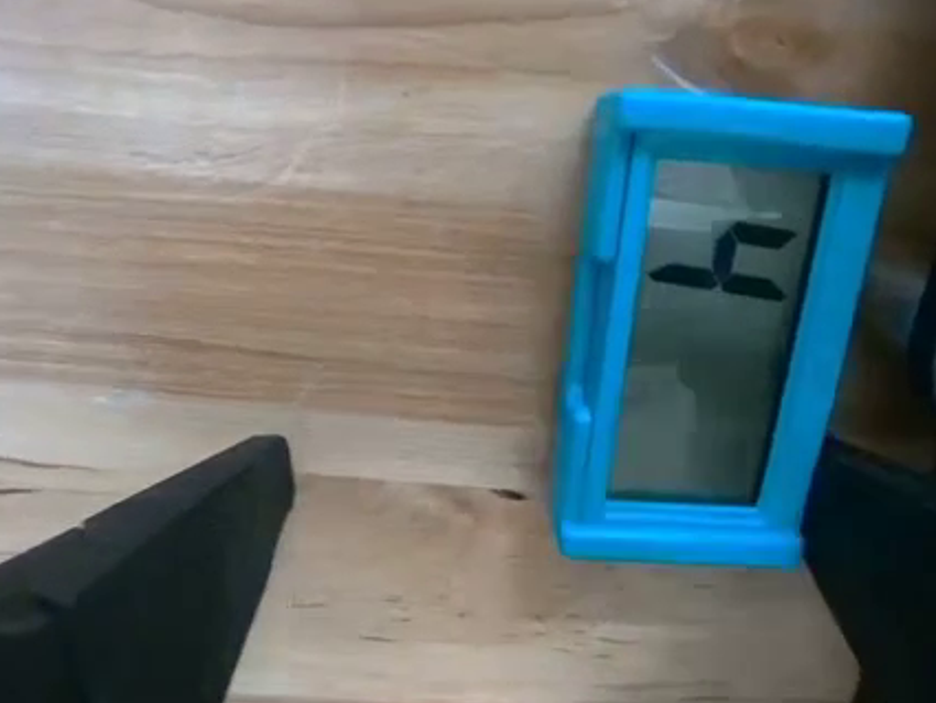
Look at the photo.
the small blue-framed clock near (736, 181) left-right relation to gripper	Right.
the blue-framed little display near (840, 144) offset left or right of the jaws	Right: 3.3 cm.
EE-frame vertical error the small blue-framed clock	Up: 4.2 cm.
